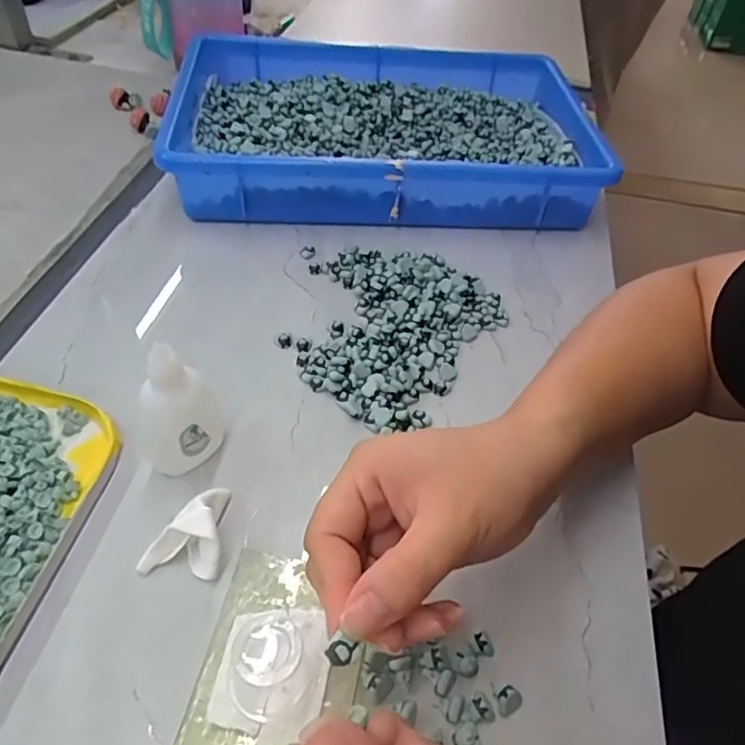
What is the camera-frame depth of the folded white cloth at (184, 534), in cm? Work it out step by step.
Edges: (136, 565), (220, 565)
Real size across the view ≈ 4.2 cm
Size in the image = 220 − 136 = 84 px
Focal length ≈ 590 px
Depth = focal length × real size / size in the image = 590 × 4.2 / 84 = 29.5 cm
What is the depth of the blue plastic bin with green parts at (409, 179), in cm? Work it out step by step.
Edges: (154, 138), (617, 156)
Real size across the view ≈ 42.7 cm
Size in the image = √((617 − 154)² + (156 − 138)²) = 463 px
Depth = focal length × real size / size in the image = 590 × 42.7 / 463 = 54.4 cm
